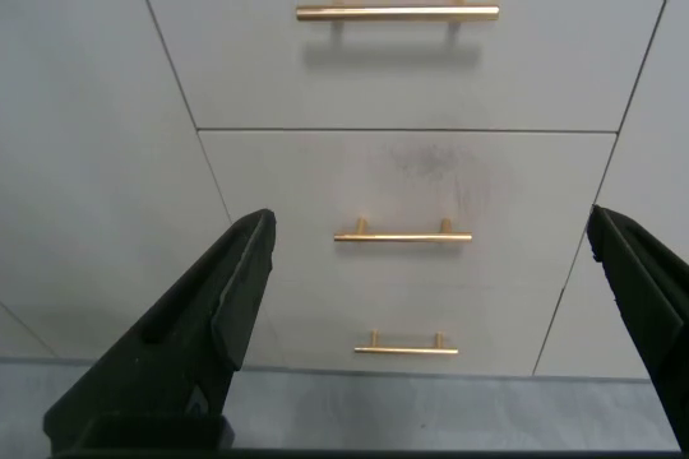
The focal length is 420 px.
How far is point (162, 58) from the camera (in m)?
0.358
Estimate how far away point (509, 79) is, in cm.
36.2
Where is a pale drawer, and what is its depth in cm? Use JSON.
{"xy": [535, 70], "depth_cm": 35.6}
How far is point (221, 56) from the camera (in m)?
0.355
